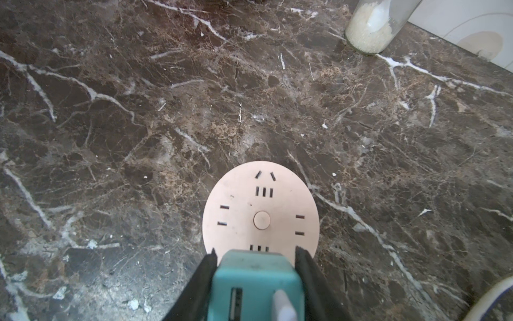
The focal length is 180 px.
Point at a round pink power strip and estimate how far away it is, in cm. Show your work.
Location: (260, 214)
Edges: (203, 211), (317, 214)
Apparent span = √((317 - 203)² + (214 - 211)²) = 114 px
Real span ≈ 9.9 cm
Distance = focal length × real span / apparent span = 180 × 9.9 / 114 = 15.6 cm
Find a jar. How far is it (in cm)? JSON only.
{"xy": [380, 17], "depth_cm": 22.3}
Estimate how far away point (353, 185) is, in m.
0.20
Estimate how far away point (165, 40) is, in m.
0.25
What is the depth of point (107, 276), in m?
0.16
